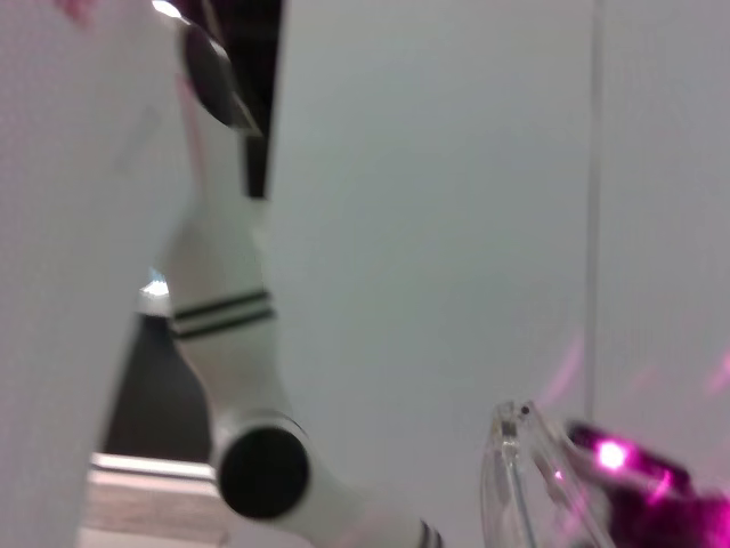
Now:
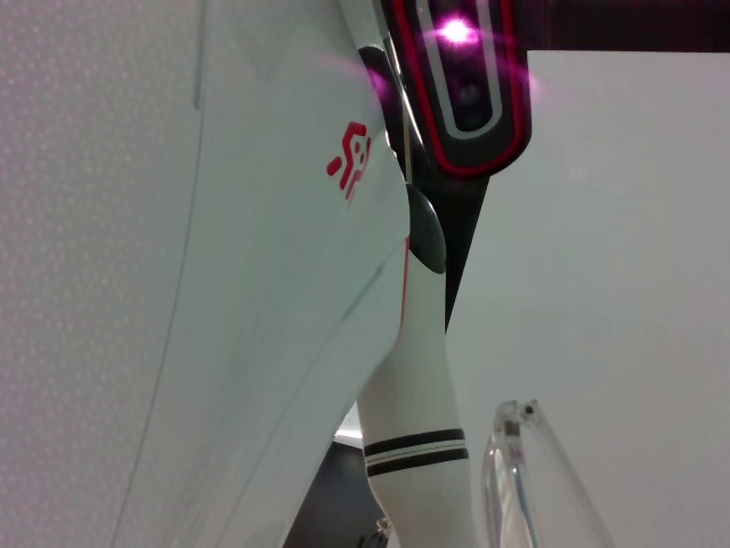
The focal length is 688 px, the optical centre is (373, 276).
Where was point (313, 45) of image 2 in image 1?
out of view
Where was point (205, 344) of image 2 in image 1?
out of view
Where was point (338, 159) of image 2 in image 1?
out of view
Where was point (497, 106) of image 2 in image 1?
out of view
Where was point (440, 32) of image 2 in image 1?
out of view
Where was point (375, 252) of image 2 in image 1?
[144, 100]
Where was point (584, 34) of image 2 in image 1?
out of view
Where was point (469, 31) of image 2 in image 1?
out of view
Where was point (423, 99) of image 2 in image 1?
out of view
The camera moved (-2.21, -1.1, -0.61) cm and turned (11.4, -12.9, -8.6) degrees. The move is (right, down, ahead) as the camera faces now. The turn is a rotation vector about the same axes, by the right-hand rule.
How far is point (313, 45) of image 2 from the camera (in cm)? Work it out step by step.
Match in image 1: out of view, so can't triangulate
Depth by eye ~ 23.3 cm
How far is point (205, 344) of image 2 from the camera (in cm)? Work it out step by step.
Match in image 1: out of view, so can't triangulate
Depth by eye ~ 21.2 cm
